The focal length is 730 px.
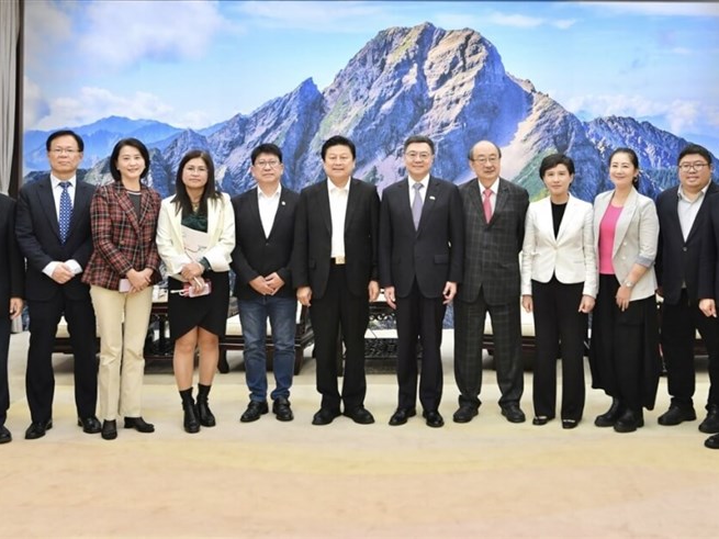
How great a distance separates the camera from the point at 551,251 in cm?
382

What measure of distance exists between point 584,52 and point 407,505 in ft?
21.1

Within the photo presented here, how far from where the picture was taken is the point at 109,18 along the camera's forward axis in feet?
25.9

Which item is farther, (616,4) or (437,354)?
(616,4)

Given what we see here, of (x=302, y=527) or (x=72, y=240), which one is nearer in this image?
(x=302, y=527)

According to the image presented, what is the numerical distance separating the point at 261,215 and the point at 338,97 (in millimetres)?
4685

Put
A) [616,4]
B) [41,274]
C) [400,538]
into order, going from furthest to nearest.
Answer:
1. [616,4]
2. [41,274]
3. [400,538]

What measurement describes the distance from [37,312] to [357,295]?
162cm

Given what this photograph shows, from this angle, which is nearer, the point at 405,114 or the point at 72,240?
the point at 72,240

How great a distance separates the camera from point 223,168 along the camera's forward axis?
28.0ft

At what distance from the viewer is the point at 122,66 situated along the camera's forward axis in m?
8.03

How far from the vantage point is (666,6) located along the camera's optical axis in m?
7.80

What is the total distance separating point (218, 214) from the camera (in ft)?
12.6

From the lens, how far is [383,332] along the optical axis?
300 inches

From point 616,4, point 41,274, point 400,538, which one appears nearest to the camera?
point 400,538

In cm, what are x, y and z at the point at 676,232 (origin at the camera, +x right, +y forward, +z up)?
(166, 382, 19)

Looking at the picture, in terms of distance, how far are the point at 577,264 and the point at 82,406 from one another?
2683mm

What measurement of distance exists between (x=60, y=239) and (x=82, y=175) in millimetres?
4992

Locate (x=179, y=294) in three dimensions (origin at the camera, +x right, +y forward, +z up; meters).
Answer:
(-0.92, 3.76, -0.13)

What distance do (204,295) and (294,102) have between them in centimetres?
490

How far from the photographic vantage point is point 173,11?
7963mm

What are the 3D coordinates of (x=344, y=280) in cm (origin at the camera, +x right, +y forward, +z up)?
(-8, 392, -6)

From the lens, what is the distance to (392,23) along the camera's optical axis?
8.02m
